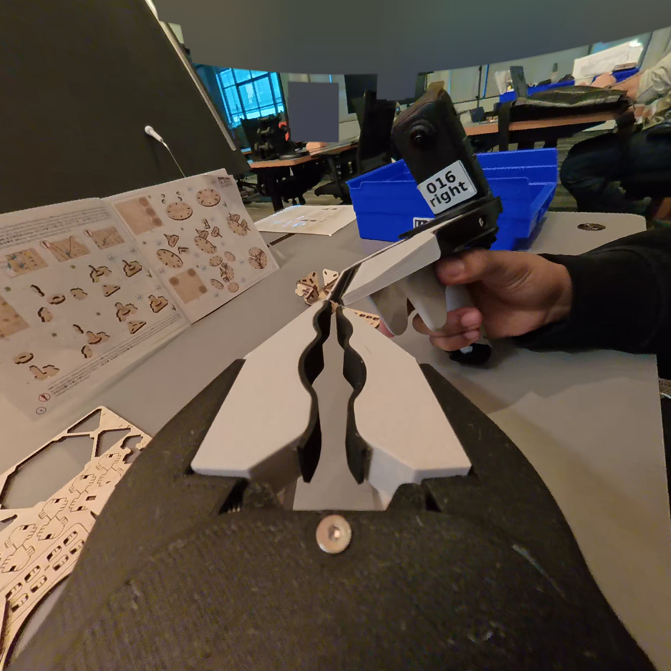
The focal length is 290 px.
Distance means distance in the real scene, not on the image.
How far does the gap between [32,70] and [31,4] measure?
0.079 m

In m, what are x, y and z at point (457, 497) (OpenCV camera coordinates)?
(0.025, 0.033, 0.059)

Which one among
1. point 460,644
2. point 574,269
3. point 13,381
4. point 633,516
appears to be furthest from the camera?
point 13,381

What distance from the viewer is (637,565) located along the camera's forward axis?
138mm

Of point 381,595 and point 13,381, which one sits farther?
point 13,381

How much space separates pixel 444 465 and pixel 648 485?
19.2 cm

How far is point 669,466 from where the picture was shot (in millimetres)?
181

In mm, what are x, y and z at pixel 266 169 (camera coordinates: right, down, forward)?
(-555, -1344, 2355)

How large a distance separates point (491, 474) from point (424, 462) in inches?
0.56

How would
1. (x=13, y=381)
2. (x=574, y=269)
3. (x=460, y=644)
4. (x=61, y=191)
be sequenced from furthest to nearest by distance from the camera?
(x=61, y=191) → (x=13, y=381) → (x=574, y=269) → (x=460, y=644)

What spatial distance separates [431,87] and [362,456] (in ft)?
0.827

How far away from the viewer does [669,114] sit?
48.55 inches

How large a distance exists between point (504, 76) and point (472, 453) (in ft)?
9.228

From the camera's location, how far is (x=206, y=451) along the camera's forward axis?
68 mm

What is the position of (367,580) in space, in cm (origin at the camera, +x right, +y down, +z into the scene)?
(0.5, 3.8, 4.5)

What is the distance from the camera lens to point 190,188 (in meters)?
0.407

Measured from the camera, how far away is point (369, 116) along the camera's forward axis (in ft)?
6.247

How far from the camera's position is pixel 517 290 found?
0.217 metres

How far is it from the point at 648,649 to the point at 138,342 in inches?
17.16

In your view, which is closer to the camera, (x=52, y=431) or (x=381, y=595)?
(x=381, y=595)

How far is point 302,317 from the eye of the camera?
0.121m

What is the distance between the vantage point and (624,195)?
1413mm

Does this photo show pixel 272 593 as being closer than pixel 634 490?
Yes
